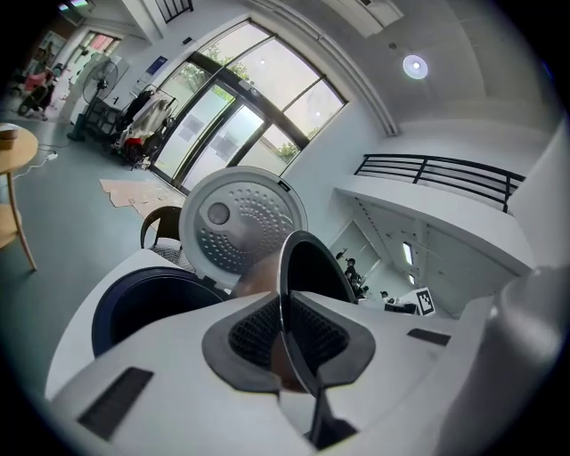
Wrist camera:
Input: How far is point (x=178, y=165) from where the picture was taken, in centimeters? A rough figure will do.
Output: Close to 250 cm.
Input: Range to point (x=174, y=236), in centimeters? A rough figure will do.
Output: Its depth is about 95 cm.
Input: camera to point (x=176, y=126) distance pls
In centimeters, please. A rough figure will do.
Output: 216 cm.
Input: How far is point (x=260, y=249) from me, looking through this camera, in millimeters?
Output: 296 mm or so.
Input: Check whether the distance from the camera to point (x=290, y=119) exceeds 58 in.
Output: Yes
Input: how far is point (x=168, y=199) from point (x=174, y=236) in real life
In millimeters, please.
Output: They're about 1982 mm apart.
